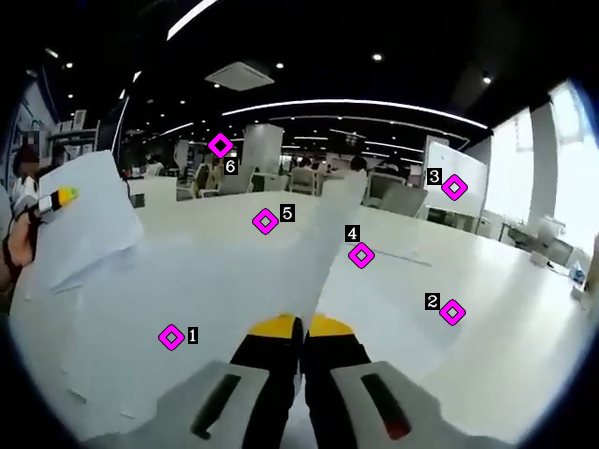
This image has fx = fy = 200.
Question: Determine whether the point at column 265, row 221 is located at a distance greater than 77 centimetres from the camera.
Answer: no

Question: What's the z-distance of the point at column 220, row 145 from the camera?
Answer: 476.6 centimetres

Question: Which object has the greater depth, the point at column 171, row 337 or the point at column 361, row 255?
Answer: the point at column 361, row 255

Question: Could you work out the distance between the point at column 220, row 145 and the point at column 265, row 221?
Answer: 526.4 centimetres

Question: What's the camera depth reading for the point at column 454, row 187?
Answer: 142.0 centimetres

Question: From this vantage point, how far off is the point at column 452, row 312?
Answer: 17.1 centimetres

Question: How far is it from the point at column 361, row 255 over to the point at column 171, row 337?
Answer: 30.3 centimetres

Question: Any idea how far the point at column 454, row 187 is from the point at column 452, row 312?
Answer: 185.2 centimetres

